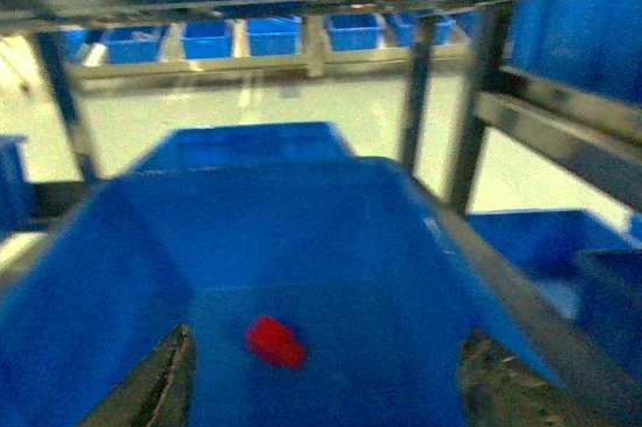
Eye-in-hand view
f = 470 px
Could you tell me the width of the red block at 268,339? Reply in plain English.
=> About 1.6 inches across.
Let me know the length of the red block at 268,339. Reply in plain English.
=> My estimate is 2.5 inches.
